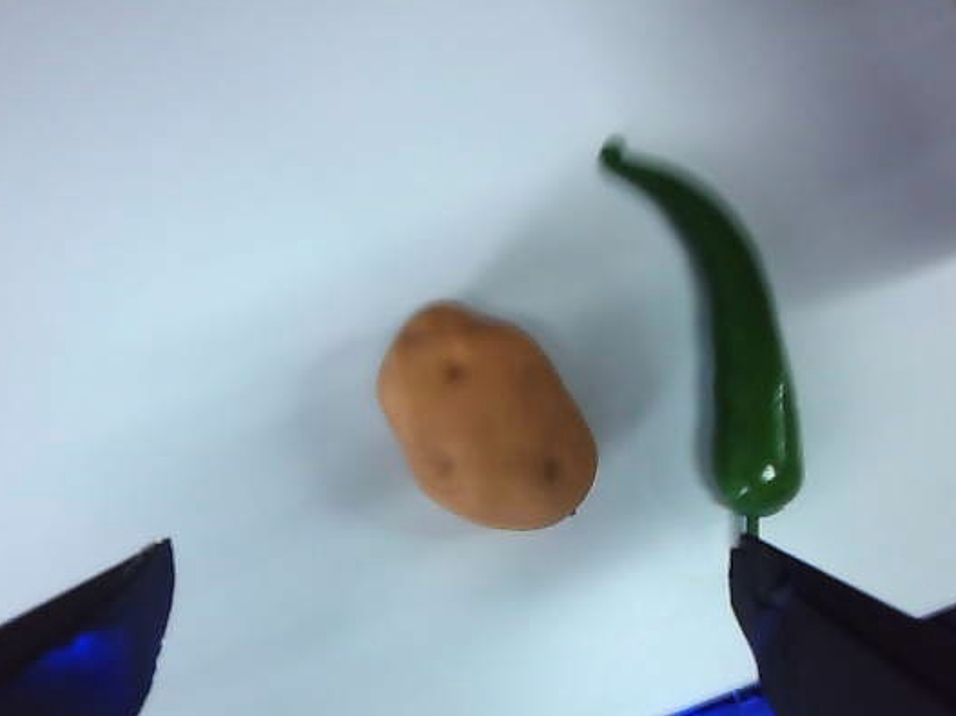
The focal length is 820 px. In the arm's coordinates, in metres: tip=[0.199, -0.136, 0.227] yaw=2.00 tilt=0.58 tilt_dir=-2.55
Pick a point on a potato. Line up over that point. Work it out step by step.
Potato: pixel (485, 417)
Where the gripper would land: (509, 572)
Offset right in the picture: about -0.005 m
Offset up in the picture: about 0.050 m
Picture right, in the arm's axes = (cos(yaw), sin(yaw)) = (cos(2.00), sin(2.00)) = (-0.416, 0.909)
Picture up, in the arm's axes = (-sin(yaw), cos(yaw)) = (-0.909, -0.416)
Move = offset right * picture right + offset up * picture up = -0.005 * (-0.416, 0.909) + 0.050 * (-0.909, -0.416) = (-0.043, -0.025) m
Target = tip + move = (0.199, -0.136) + (-0.043, -0.025) = (0.156, -0.161) m
Length of the move = sqrt((-0.043)^2 + (-0.025)^2) = 0.050 m
Already lined up (within 0.02 m)? 0.050 >= 0.02, so no
